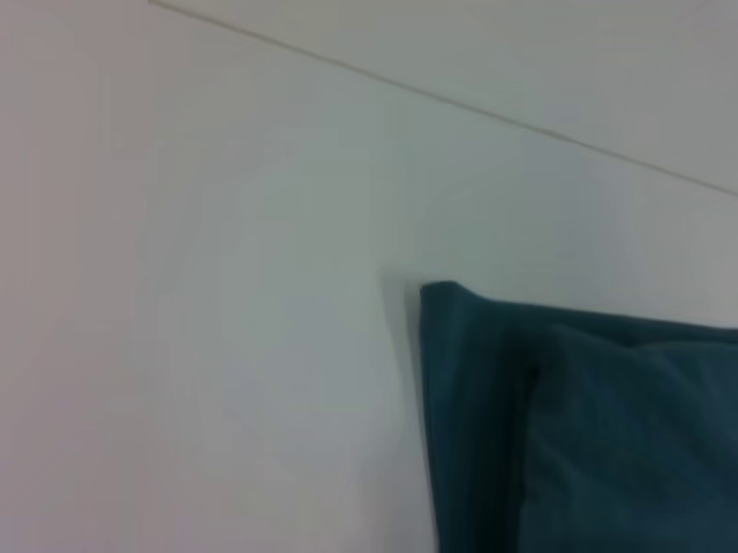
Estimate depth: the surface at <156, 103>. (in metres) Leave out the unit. 0.248
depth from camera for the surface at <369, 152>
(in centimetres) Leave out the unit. 27.6
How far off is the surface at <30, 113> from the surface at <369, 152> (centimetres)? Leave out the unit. 12.0
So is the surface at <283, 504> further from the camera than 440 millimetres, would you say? no
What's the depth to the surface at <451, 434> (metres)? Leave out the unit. 0.229
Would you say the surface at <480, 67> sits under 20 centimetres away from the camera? no
